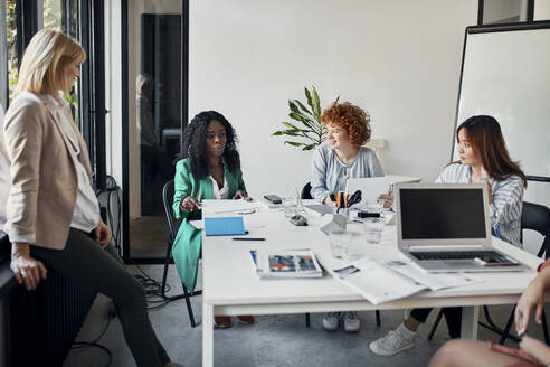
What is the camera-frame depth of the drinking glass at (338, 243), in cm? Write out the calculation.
Opposite edges: (342, 230), (342, 258)
Actual span parallel to the image plane ≈ 11.0 cm
Apparent span = 258 - 230 = 28 px
Focal length ≈ 500 px
Distance from the camera = focal length × actual span / apparent span = 500 × 11.0 / 28 = 196.4 cm
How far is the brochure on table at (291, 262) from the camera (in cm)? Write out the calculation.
Opposite edges: (254, 265), (320, 264)
Actual span parallel to the image plane ≈ 23.7 cm
Apparent span = √((320 - 254)² + (265 - 264)²) = 66 px
Distance from the camera = focal length × actual span / apparent span = 500 × 23.7 / 66 = 179.5 cm
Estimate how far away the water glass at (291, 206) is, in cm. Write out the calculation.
Opposite edges: (289, 197), (289, 218)
Actual span parallel to the image plane ≈ 11.7 cm
Apparent span = 218 - 197 = 21 px
Distance from the camera = focal length × actual span / apparent span = 500 × 11.7 / 21 = 278.6 cm
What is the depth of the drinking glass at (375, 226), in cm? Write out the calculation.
Opposite edges: (373, 212), (377, 243)
Actual span parallel to the image plane ≈ 13.7 cm
Apparent span = √((377 - 373)² + (243 - 212)²) = 31 px
Distance from the camera = focal length × actual span / apparent span = 500 × 13.7 / 31 = 221.0 cm
